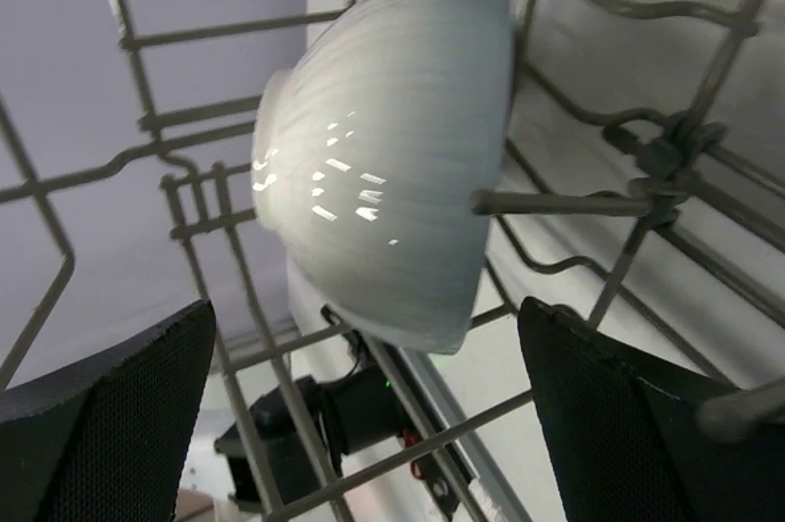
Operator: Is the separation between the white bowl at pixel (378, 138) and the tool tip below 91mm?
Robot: yes
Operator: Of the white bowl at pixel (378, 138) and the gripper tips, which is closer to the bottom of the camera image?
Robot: the gripper tips
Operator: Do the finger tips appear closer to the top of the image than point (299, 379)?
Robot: yes
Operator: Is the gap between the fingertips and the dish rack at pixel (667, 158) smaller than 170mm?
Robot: yes
